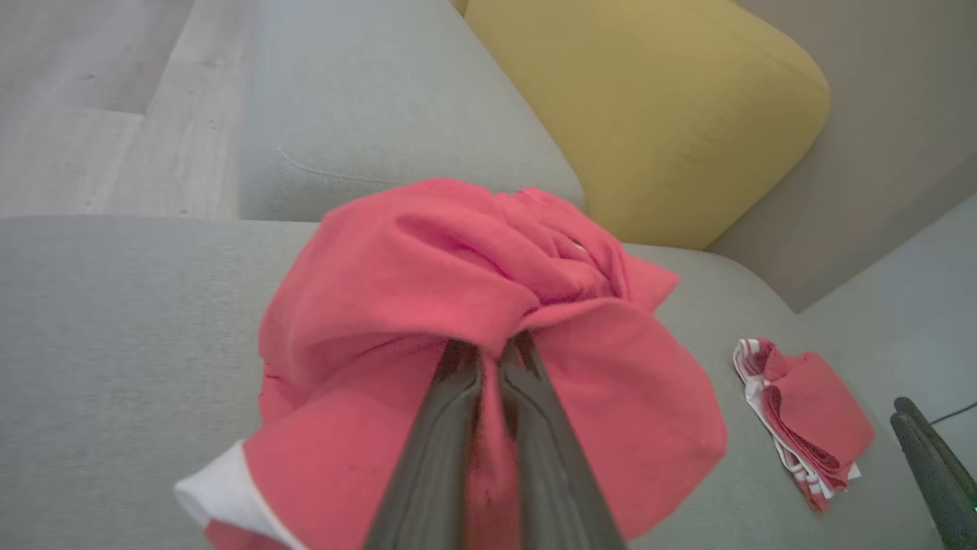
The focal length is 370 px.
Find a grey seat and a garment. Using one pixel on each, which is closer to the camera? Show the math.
Grey seat: at (137, 292), depth: about 26.2 cm
Garment: at (802, 402), depth: about 40.5 cm
Comparison: 26.2 < 40.5
Closer to the camera: grey seat
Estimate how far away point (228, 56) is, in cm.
117.1
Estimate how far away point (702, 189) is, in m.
0.655
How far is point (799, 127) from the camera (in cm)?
59.8
